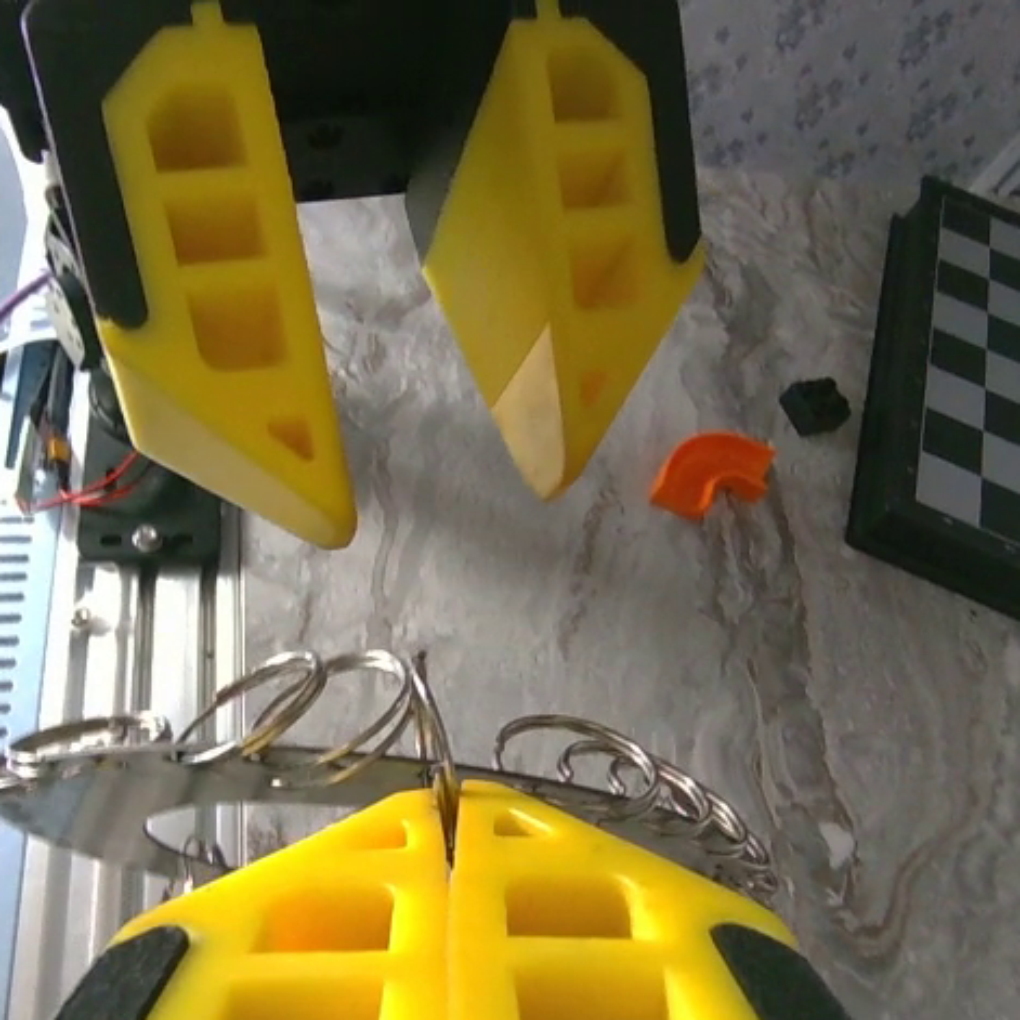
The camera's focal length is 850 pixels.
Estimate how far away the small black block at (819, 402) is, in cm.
54.6
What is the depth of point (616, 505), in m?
0.50
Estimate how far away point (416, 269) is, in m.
0.57
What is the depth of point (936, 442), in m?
0.52
